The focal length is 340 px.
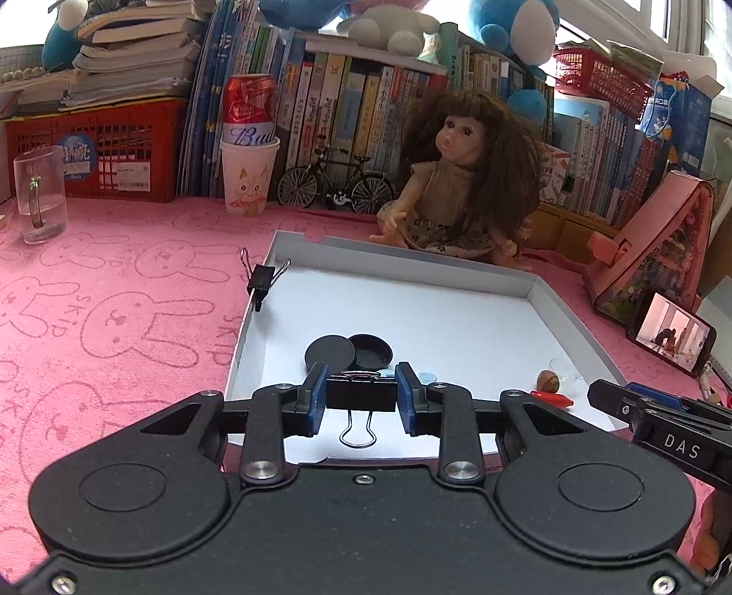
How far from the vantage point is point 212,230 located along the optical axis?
1.199ft

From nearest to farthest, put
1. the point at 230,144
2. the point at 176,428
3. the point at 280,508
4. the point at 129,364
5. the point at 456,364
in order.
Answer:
the point at 280,508, the point at 176,428, the point at 129,364, the point at 456,364, the point at 230,144

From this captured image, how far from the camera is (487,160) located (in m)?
0.372

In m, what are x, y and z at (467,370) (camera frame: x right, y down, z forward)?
(0.080, 0.063, 0.252)

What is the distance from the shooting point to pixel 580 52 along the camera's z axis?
419 mm

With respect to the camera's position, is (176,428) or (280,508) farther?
(176,428)

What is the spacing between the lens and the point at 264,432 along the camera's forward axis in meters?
0.074

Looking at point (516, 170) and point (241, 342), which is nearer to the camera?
point (241, 342)

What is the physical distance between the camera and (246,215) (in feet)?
1.369

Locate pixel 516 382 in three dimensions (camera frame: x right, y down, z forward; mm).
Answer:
(123, 75, 249)

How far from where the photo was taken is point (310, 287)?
29.9 cm

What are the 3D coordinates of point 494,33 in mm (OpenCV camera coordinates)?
(203, -399, 394)

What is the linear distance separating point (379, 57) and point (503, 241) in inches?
12.14

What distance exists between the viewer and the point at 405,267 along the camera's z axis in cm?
34.3

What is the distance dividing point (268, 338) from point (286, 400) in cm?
13.7

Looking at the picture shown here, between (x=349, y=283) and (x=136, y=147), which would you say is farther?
(x=136, y=147)

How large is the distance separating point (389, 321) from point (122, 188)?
427mm

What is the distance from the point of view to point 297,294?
11.30 inches

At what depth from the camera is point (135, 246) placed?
0.298m

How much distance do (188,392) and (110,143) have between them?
1.355 feet

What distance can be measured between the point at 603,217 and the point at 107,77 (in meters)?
0.892

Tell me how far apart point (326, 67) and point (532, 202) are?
13.24 inches

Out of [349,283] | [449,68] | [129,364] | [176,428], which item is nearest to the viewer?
[176,428]
